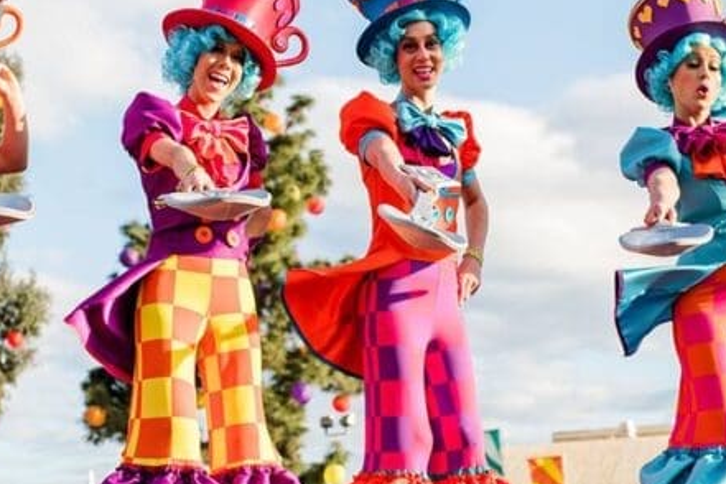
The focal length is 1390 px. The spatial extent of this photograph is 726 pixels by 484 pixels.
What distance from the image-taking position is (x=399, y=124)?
4.87 m

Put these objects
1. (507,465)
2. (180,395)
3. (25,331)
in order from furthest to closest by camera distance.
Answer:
(507,465)
(25,331)
(180,395)

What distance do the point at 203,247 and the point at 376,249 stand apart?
0.67 metres

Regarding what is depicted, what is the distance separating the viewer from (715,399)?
480 cm

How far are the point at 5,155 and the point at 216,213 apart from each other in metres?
1.01

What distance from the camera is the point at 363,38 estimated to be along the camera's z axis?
5.10m

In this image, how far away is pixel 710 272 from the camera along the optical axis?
4.92 m

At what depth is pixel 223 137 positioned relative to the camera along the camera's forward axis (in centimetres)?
464

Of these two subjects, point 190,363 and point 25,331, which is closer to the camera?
point 190,363

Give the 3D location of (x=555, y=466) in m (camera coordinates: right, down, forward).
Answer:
(2.63, 3.08, 19.06)

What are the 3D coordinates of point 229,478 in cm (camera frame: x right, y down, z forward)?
(-41, 73, 427)

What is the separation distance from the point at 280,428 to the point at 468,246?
13596 mm

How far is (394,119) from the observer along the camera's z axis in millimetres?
4866

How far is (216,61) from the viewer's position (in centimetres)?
470

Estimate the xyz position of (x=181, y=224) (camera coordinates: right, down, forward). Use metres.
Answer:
(-0.59, -0.06, 4.49)

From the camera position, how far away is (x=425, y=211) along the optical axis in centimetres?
449

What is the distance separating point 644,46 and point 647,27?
74 mm

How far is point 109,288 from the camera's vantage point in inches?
173

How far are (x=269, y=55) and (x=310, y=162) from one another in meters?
15.1

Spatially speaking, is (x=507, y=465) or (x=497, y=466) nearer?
(x=497, y=466)

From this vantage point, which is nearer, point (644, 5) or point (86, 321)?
point (86, 321)

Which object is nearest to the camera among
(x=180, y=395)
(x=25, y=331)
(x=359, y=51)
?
(x=180, y=395)

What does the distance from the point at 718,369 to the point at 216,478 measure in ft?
5.86
